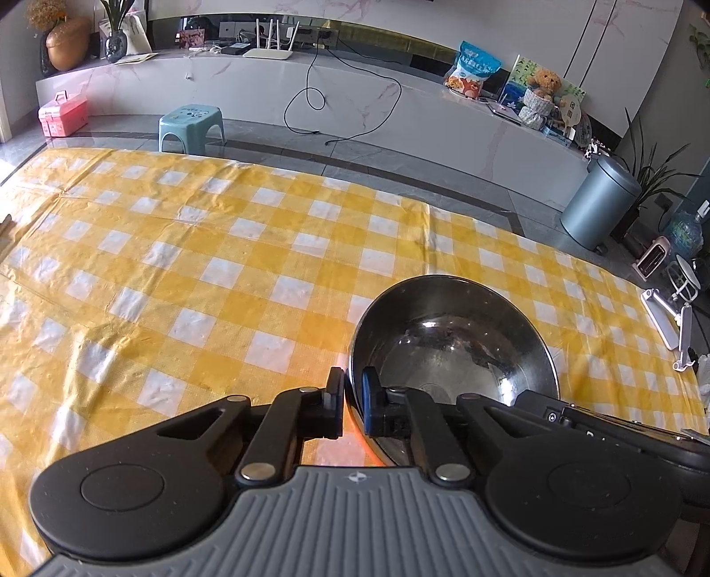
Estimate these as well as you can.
Point to a yellow checked tablecloth, then give the depth in centimetres.
(222, 266), 24.8 centimeters
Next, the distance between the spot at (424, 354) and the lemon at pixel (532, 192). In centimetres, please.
This image doesn't seem to have a lemon in it.
Can you measure the spot at (425, 361) to the spot at (254, 140) in centimetres?
117.7 centimeters
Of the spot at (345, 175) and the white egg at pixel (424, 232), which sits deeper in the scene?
The camera can't see the white egg from here.
